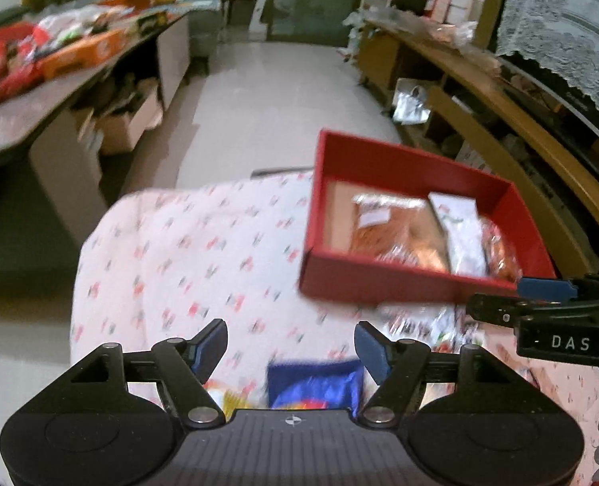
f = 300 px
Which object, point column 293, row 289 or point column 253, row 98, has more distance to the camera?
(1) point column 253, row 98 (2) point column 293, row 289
1
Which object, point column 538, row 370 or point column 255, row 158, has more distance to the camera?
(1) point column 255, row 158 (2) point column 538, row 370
1
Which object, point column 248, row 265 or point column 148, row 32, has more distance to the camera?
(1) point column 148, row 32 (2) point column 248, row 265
1
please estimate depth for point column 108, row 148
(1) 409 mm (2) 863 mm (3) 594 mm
3
